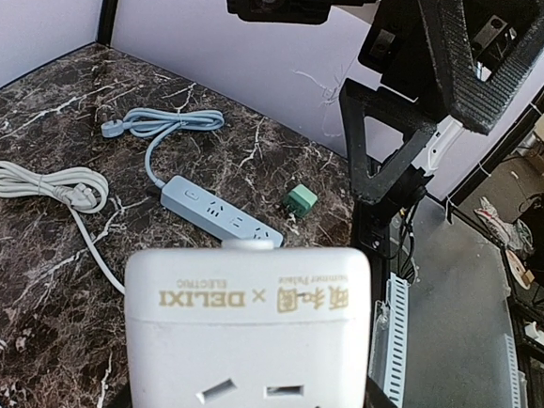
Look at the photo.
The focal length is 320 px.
Operator: Teleop here, how wide is the small green block @ 300,201 so I can set the jaws? Answer in a sentence.
Robot: My estimate is 0.045 m.
Operator: Please report the distance between the lens and the white power strip @ 247,334. Tell me briefly.
Robot: Maybe 0.062 m.
Operator: Measure the small green block @ 300,201 to the white power strip @ 247,334, straight line. Tell me briefly.
Robot: About 0.451 m apart.
